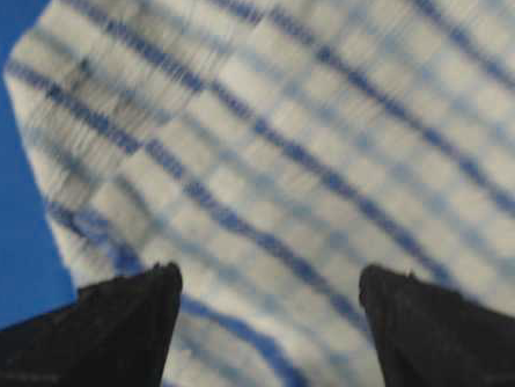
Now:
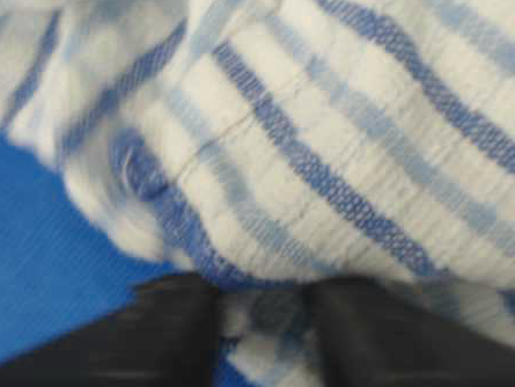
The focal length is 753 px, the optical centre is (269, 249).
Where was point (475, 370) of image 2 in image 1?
on the gripper
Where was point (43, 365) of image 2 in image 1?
on the gripper
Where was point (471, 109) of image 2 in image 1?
out of view
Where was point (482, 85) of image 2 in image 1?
out of view
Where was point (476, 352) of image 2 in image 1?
on the gripper
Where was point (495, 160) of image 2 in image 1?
out of view
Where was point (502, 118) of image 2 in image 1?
out of view
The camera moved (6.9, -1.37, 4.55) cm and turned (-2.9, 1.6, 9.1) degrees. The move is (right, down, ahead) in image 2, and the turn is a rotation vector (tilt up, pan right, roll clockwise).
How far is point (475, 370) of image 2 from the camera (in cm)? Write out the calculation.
In image 1: it moves with the camera, so can't triangulate
Depth ≈ 8.9 cm
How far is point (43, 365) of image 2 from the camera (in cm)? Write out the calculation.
In image 1: it moves with the camera, so can't triangulate
Depth ≈ 9.2 cm
